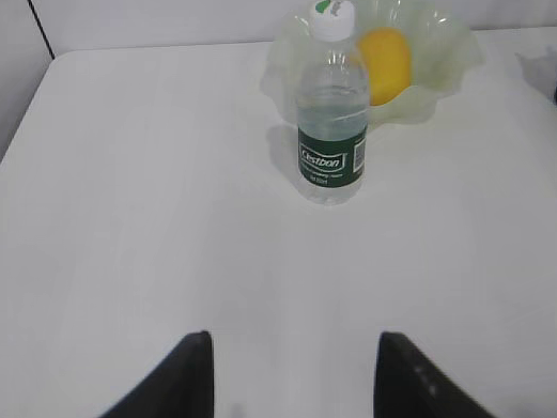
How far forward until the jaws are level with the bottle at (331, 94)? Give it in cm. 30.6
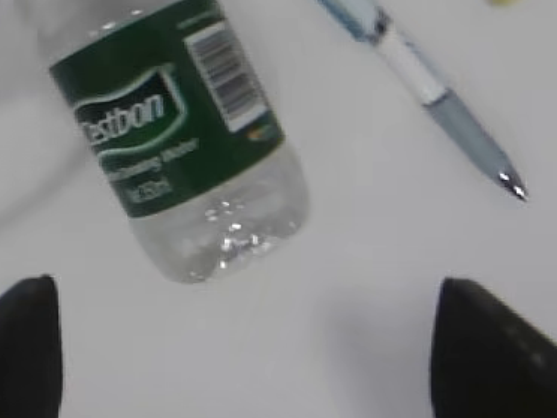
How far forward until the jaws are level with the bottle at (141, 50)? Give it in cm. 10.4
